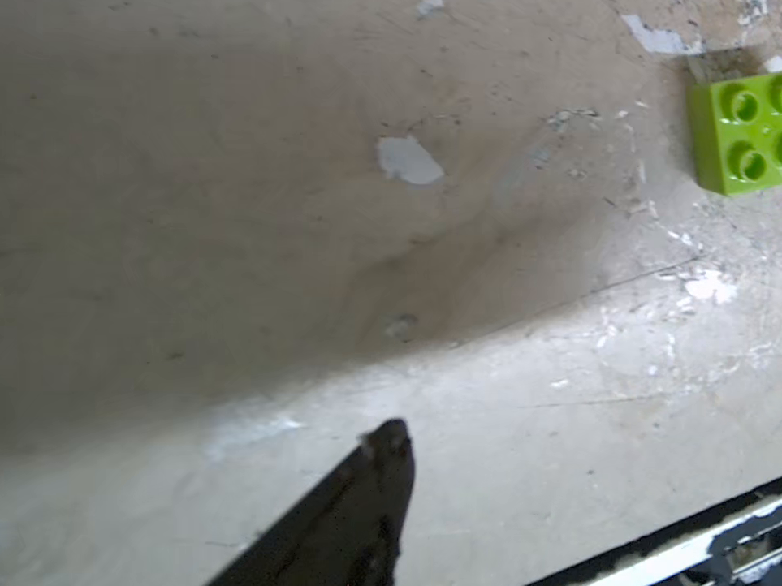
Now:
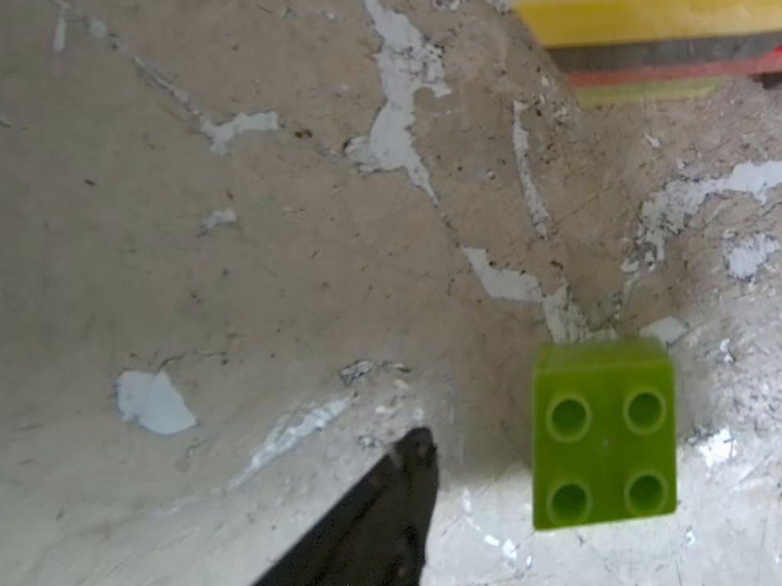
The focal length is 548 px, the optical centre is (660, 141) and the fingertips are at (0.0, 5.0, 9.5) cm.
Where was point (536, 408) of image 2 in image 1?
[718, 110]
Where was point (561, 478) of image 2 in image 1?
[746, 150]
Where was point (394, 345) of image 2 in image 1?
[583, 96]
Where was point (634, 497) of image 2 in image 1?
out of view
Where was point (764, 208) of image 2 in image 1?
out of view
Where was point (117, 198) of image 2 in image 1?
out of view
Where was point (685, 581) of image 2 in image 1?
out of view
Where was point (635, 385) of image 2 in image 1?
out of view
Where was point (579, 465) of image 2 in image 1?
[756, 140]
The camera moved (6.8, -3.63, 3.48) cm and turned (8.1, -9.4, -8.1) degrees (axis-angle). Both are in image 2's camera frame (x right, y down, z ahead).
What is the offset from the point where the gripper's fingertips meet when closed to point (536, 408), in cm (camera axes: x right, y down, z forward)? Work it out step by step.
Same point in image 1: (718, 110)
Lens distortion: small
With the camera's turn undone = (718, 110) rotated by (-8.1, 9.4, 8.1) degrees = (810, 203)
Shift in x = 810 - 536 = 274 px
Pixels from centre = 810 - 660 = 150 px
Depth = (focal length * move right - pixels from centre * move ahead) / shift = (548 * 6.8 - 150 * 3.48) / 274 = (3726.4 - 522) / 274 = 3204.4 / 274 = 11.7 cm
Right of the camera ~ -2.7 cm
Down from the camera ~ 5.4 cm
Offset = (right, down, depth) - fingertips = (-2.7, 5.4, 11.7) - (0.0, 5.0, 9.5) = (-2.7, 0.4, 2.2) cm
Between the fingers? no
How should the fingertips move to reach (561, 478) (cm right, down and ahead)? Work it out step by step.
Same point in image 1: (746, 150)
Lens distortion: small
With the camera's turn undone = (746, 150) rotated by (-8.1, 9.4, 8.1) degrees = (835, 249)
Shift in x = 835 - 561 = 274 px
Pixels from centre = 835 - 660 = 175 px
Depth = (focal length * move right - pixels from centre * move ahead) / shift = (548 * 6.8 - 175 * 3.48) / 274 = (3726.4 - 609) / 274 = 3117.4 / 274 = 11.4 cm
Right of the camera ~ -2.1 cm
Down from the camera ~ 6.6 cm
Offset = (right, down, depth) - fingertips = (-2.1, 6.6, 11.4) - (0.0, 5.0, 9.5) = (-2.1, 1.6, 1.9) cm
Between the fingers? no
